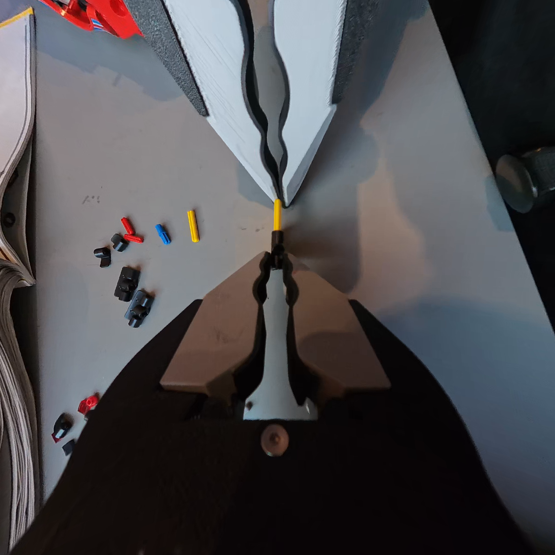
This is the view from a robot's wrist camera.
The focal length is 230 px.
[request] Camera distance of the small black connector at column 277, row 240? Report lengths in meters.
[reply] 0.145 m.
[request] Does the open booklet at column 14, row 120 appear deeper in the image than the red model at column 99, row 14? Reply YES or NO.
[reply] YES.
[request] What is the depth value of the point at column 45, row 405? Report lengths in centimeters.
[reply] 18.5 cm.
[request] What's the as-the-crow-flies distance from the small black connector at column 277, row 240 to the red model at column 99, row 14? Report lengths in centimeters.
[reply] 18.4 cm.
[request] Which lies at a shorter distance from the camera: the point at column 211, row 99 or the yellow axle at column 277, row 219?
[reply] The point at column 211, row 99.
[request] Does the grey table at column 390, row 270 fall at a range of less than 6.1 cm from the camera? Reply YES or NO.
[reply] NO.
